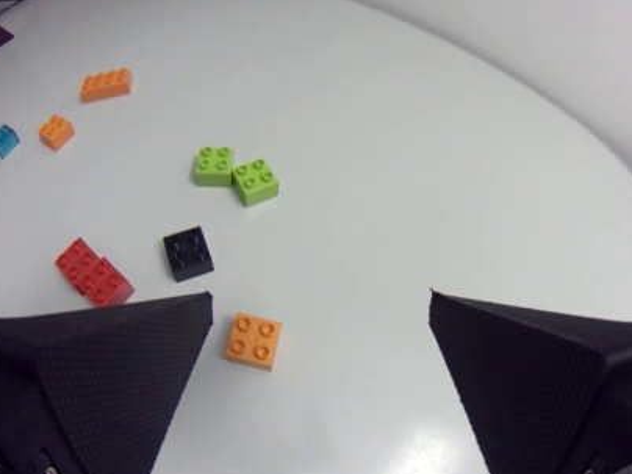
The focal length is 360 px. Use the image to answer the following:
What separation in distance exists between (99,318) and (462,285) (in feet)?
0.93

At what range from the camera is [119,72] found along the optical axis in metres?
0.35

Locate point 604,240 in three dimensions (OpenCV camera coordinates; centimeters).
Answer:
(37.0, 1.2, 34.8)

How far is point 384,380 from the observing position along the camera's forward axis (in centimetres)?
24.0

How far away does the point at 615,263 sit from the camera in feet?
1.09

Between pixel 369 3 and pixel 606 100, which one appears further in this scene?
pixel 369 3

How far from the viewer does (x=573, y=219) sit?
14.06 inches

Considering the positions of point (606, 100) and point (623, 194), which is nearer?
point (623, 194)

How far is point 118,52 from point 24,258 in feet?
1.11

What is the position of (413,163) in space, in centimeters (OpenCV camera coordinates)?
(10.3, -7.7, 36.0)

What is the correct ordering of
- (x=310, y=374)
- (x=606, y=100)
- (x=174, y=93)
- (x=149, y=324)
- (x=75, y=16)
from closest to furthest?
(x=149, y=324)
(x=310, y=374)
(x=174, y=93)
(x=606, y=100)
(x=75, y=16)

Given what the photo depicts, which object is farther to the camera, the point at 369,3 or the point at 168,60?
the point at 369,3

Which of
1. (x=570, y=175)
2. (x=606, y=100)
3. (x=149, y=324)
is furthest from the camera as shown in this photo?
(x=606, y=100)

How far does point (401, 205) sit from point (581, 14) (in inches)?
19.23

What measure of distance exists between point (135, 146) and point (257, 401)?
267mm

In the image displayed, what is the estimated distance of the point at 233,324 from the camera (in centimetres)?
22.8

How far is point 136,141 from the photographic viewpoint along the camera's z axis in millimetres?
324

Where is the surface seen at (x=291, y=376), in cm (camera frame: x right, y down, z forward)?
(-1.7, 9.7, 23.4)

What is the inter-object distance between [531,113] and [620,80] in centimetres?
21.0

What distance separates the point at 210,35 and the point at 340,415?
1.679 ft

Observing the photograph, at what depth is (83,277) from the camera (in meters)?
0.22

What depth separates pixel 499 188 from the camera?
0.36 metres

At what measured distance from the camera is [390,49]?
496 millimetres
